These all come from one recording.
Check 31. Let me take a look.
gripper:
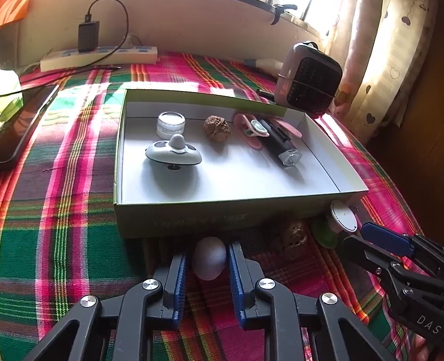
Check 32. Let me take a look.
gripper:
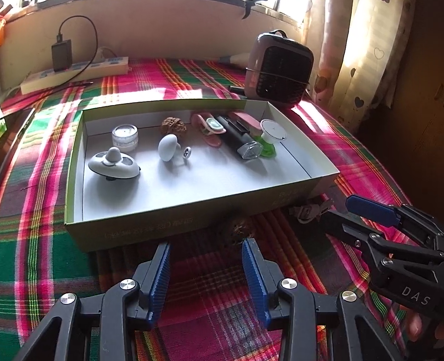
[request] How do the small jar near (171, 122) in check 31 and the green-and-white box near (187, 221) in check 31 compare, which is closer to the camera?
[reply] That would be the green-and-white box.
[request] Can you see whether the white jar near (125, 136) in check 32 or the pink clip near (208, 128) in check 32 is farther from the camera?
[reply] The pink clip is further away.
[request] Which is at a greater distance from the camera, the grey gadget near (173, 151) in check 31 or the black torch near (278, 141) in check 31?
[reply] The black torch is the farther one.
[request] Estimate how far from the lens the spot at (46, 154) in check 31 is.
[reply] I'd estimate 5.4 in.
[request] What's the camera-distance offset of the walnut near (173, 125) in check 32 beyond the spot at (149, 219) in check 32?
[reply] That's about 3.3 in.
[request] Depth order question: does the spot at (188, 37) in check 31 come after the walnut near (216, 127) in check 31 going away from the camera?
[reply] yep
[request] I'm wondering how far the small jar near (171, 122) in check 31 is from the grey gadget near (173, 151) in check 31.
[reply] Estimated: 1.9 in.
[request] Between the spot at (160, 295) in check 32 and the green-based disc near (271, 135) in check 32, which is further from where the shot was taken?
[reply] I think the green-based disc near (271, 135) in check 32.
